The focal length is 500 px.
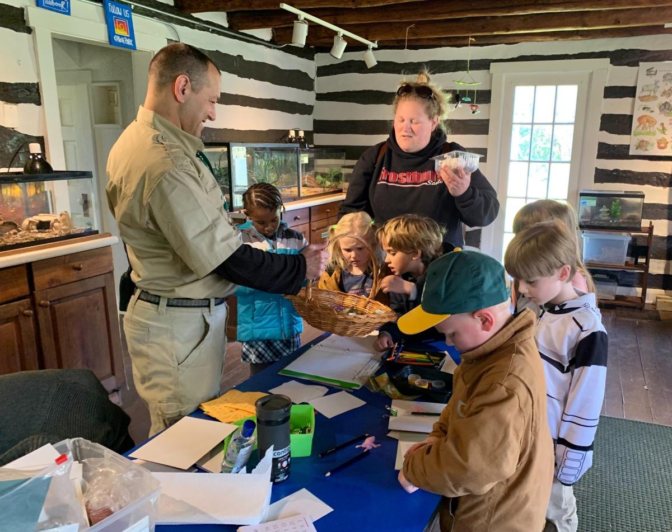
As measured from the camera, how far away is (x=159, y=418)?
5.25ft

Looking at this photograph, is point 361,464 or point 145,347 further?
point 145,347

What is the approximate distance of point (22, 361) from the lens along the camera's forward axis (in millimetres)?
2488

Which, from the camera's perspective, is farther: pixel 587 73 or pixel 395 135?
pixel 587 73

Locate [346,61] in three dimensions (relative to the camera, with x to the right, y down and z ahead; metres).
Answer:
(0.13, -2.37, 5.86)

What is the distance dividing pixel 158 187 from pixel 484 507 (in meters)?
1.14

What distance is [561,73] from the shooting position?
16.5ft

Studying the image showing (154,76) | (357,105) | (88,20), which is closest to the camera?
(154,76)

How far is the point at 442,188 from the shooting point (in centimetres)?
222

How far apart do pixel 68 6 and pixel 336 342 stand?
8.81 ft

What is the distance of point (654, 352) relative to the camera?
386 centimetres

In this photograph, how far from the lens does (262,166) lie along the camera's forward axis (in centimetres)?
445

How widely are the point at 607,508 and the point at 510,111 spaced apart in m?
4.18

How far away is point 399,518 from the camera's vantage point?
3.33 ft

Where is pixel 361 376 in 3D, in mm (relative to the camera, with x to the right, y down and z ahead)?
(83, 358, 1636)

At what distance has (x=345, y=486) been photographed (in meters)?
1.10

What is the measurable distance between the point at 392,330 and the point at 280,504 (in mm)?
985

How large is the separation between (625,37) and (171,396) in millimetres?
5183

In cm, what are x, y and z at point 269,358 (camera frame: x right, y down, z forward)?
(-30, 41, 223)

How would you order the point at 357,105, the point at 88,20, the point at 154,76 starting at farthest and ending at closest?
the point at 357,105 → the point at 88,20 → the point at 154,76

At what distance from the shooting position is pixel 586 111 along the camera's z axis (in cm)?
501

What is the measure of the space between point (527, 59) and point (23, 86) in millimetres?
4493

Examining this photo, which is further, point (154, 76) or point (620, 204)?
point (620, 204)
